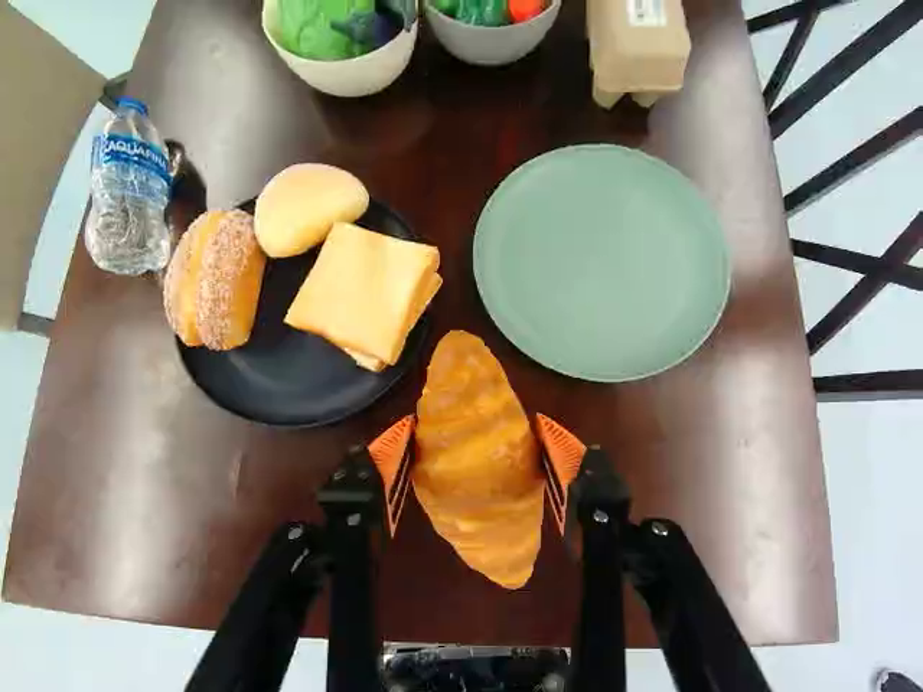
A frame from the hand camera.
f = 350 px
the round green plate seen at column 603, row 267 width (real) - 256 mm
